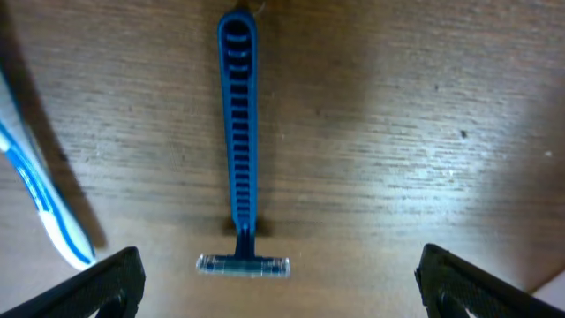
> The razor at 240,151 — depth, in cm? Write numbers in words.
Ten centimetres
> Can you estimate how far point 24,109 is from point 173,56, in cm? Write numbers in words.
Six centimetres
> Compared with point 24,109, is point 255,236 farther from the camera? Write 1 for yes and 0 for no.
1
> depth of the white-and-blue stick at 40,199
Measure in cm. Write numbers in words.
Twelve centimetres
